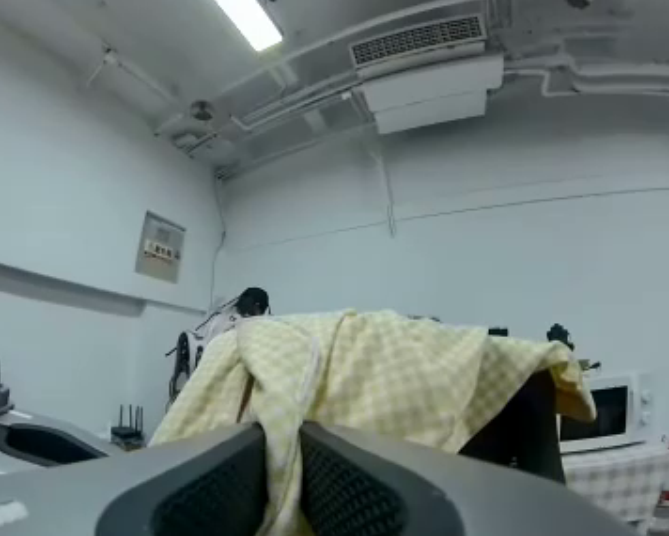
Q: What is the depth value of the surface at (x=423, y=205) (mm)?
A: Close to 2247 millimetres.
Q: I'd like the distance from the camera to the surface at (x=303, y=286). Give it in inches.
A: Its depth is about 96 inches.
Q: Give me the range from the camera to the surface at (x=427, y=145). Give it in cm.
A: Approximately 236 centimetres.
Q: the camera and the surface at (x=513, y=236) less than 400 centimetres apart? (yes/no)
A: yes
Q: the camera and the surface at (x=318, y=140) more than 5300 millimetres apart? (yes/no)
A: no
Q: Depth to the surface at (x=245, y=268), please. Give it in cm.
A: Close to 273 centimetres.
